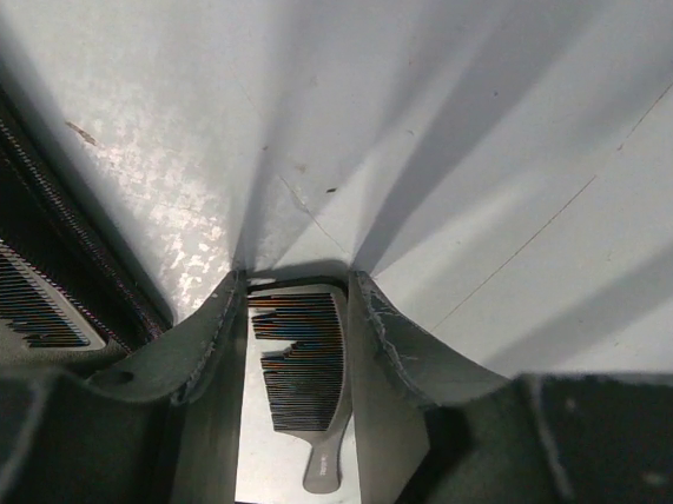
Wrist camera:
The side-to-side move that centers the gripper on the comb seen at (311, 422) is 0.004 m right.
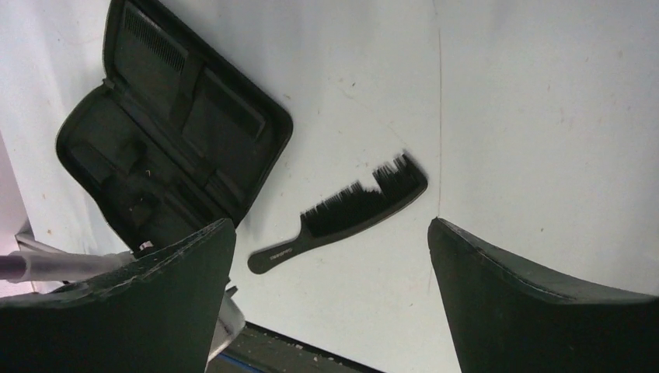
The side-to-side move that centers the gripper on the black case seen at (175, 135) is 0.155 m left.
